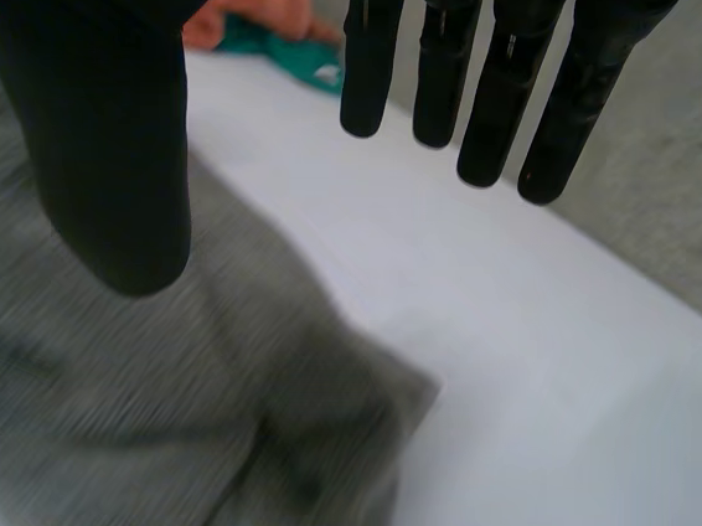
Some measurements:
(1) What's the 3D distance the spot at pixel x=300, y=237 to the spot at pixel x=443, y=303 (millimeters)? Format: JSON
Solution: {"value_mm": 130}
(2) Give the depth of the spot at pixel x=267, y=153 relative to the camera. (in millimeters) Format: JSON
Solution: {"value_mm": 505}
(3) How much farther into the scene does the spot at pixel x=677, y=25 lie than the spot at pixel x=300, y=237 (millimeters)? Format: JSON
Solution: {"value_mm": 137}
